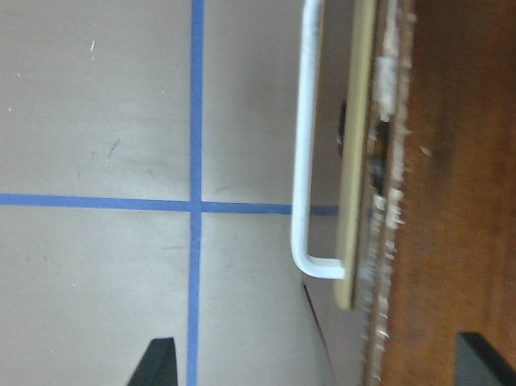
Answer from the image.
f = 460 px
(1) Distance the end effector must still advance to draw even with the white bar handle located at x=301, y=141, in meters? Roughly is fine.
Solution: Still 0.11 m.
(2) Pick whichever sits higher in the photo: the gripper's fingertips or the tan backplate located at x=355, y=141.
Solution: The tan backplate located at x=355, y=141 is higher in the photo.
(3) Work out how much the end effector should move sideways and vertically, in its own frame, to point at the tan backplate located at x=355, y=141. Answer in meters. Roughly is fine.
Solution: Move 0.03 m right and 0.07 m up.
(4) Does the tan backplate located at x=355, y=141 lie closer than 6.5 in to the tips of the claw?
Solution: Yes.
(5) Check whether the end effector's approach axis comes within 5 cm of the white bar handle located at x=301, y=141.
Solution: No.
